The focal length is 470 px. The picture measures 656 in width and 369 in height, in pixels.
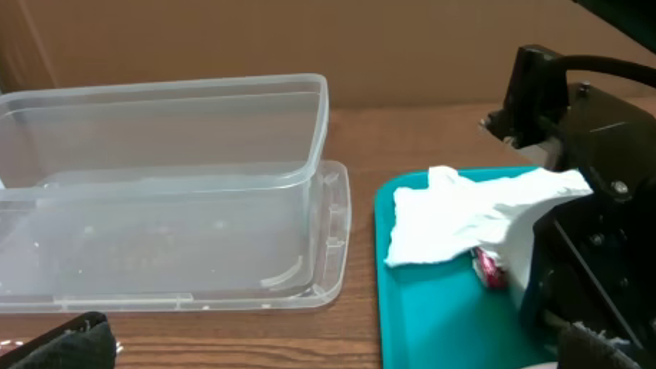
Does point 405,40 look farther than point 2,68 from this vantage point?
No

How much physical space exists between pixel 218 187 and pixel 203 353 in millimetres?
110

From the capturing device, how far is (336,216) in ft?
1.317

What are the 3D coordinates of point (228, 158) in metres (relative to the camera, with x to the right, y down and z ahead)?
(-0.098, -0.026, 0.468)

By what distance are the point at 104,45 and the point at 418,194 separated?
480 mm

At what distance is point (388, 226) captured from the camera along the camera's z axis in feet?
1.235

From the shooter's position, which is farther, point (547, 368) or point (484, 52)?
point (484, 52)

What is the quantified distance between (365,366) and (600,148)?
17.9 cm

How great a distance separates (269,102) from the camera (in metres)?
0.419

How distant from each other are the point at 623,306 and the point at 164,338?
0.883 feet

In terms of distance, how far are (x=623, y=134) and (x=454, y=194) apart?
0.197m

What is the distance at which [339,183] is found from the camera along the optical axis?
1.451 feet

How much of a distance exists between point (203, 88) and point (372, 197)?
18.3 cm

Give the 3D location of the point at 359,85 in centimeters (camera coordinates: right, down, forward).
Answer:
(4.2, -13.0, 61.0)

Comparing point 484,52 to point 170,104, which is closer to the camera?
point 170,104

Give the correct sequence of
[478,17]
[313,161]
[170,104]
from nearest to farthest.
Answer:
1. [313,161]
2. [170,104]
3. [478,17]

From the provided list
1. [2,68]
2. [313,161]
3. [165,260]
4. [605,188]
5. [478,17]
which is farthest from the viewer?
[2,68]

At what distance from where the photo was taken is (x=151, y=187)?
11.11 inches

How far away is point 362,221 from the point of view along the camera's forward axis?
402mm

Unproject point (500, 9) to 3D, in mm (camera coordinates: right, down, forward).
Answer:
(202, -206, 535)

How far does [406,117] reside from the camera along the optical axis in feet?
1.880

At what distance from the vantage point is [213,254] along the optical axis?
0.316 m

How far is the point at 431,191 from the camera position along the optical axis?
400mm
